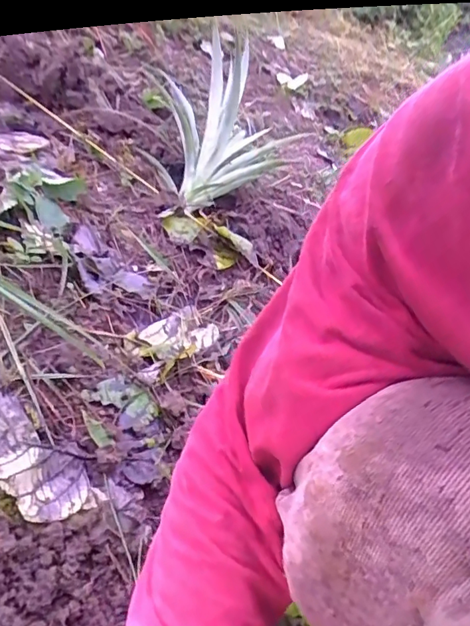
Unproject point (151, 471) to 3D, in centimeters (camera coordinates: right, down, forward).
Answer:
(-9.4, 17.7, 55.7)

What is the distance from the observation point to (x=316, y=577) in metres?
0.228

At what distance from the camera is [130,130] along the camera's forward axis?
3.617 feet

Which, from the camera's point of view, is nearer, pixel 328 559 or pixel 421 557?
pixel 421 557

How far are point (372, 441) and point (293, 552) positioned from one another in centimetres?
6.8

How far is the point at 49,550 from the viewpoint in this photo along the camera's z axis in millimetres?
450

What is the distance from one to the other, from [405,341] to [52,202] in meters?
0.687

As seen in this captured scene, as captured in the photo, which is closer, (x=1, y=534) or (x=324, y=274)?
(x=324, y=274)

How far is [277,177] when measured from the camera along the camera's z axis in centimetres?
127.4

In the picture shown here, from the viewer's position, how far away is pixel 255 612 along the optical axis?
318mm

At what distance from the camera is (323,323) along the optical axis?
273 mm

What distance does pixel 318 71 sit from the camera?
83.78 inches

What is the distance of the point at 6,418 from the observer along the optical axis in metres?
0.505

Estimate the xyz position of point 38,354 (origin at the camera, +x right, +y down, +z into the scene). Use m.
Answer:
(-0.240, 0.051, 0.612)

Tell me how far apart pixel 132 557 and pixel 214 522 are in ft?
0.699

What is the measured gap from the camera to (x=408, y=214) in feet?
0.779

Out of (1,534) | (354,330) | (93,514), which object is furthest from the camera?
(93,514)

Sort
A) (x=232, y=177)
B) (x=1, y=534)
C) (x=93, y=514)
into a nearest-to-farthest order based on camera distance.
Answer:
(x=1, y=534) < (x=93, y=514) < (x=232, y=177)

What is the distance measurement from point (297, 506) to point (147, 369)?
1.409 ft

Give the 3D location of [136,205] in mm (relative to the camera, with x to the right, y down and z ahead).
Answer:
(-183, -201, 929)

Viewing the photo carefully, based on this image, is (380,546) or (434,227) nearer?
(380,546)

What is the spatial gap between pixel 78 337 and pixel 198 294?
0.246 metres

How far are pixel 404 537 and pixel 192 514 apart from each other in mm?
161
